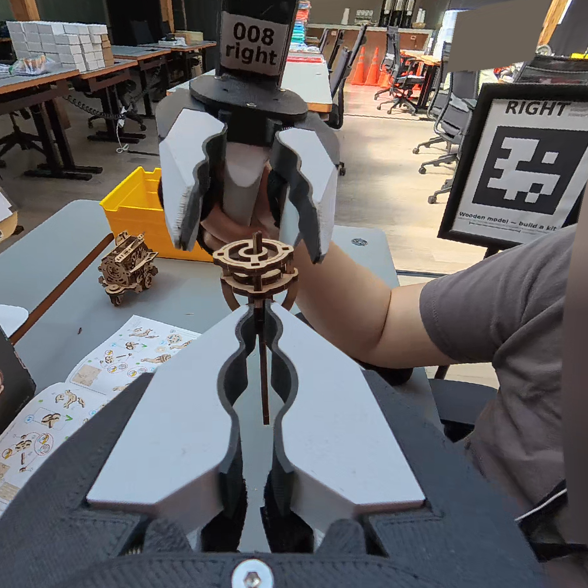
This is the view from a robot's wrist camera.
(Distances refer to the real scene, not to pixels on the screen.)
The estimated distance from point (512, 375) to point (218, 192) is 32.2 cm.
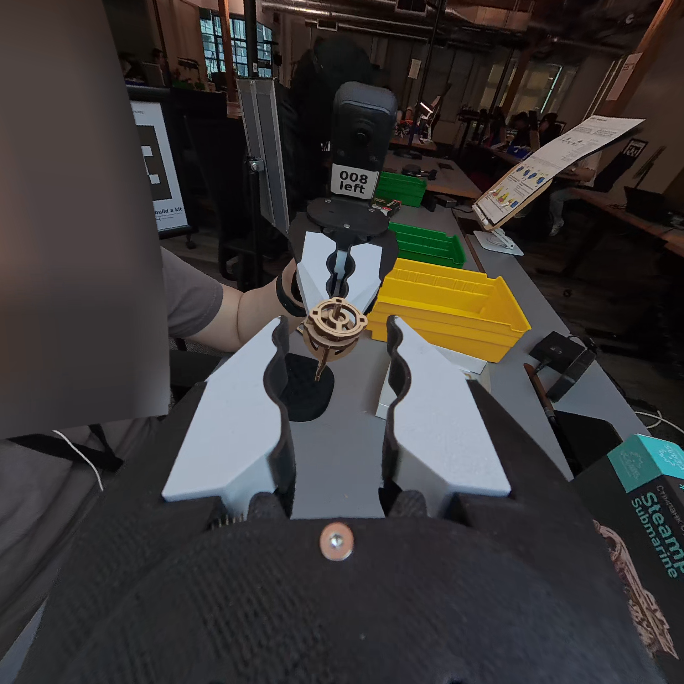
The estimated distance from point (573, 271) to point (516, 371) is 306.1 cm.
